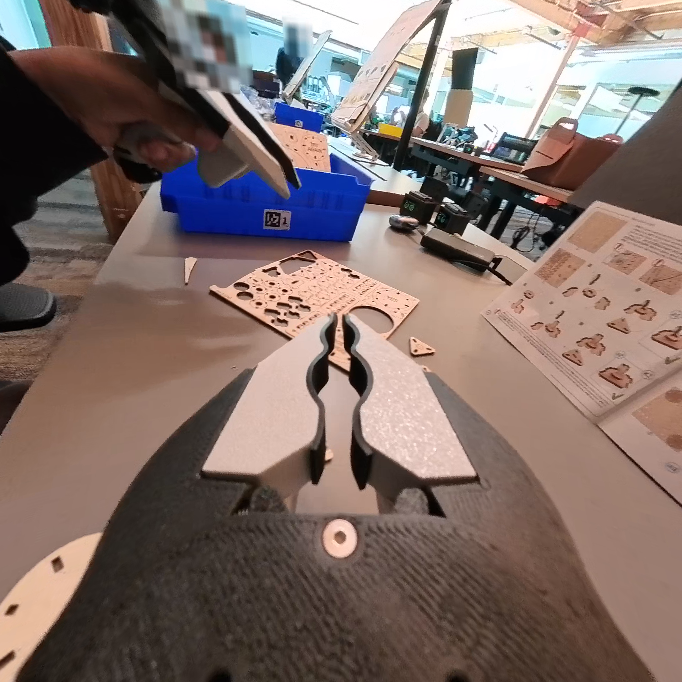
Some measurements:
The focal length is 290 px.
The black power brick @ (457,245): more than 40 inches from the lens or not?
no
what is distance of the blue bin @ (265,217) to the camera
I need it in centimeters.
42.4 centimeters
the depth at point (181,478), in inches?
2.5 inches
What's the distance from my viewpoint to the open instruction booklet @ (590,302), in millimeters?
298 millimeters
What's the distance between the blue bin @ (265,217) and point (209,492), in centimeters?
43.1 centimeters
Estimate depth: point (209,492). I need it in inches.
2.4 inches
